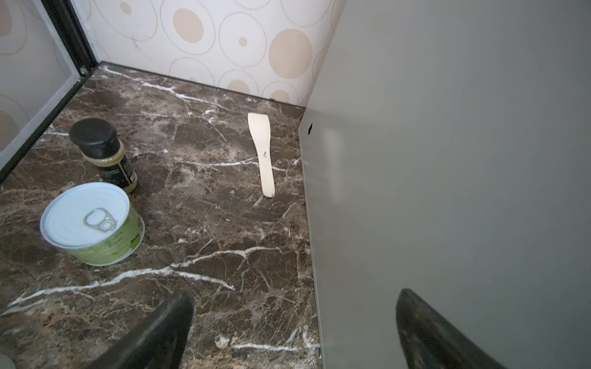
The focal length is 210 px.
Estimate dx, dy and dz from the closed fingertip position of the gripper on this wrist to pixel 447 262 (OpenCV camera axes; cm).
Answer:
(10.0, -0.4, 3.8)

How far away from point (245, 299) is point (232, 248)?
69 millimetres

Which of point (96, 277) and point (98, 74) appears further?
point (98, 74)

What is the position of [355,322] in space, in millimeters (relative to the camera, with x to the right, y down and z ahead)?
(66, 135, 218)

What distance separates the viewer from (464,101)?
0.132 m

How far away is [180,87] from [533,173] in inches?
21.92

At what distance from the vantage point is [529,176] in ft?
0.325

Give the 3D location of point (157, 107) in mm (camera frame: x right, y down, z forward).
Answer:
(-272, -146, 417)

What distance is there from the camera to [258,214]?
35.5 centimetres

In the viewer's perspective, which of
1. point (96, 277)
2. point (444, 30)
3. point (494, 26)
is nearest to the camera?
point (494, 26)

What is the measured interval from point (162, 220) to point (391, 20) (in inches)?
14.57

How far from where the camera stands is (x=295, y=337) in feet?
0.901

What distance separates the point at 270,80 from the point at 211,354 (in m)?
0.531

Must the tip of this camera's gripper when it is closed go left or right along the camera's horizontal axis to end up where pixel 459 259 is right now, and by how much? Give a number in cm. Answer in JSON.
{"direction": "right", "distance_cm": 10.2}

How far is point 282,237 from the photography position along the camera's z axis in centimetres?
34.5

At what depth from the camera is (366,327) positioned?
199 millimetres

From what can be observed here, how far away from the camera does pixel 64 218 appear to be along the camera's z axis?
0.723ft

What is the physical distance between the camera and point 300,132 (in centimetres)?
48.4

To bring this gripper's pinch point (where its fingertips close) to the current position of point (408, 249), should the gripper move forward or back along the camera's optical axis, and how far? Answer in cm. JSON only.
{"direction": "forward", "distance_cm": 6.8}

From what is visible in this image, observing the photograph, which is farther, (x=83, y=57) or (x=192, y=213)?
(x=83, y=57)

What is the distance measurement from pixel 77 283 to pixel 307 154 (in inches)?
14.64

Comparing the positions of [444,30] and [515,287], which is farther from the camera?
[444,30]

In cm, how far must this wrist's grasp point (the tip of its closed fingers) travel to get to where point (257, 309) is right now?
21.9

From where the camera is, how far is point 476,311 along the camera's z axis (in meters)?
0.115

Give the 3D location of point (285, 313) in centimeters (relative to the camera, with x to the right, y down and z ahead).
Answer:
(-1.0, 16.7, 28.7)

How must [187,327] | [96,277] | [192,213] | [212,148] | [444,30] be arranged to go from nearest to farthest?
1. [187,327]
2. [444,30]
3. [96,277]
4. [192,213]
5. [212,148]

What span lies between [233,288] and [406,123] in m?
0.277
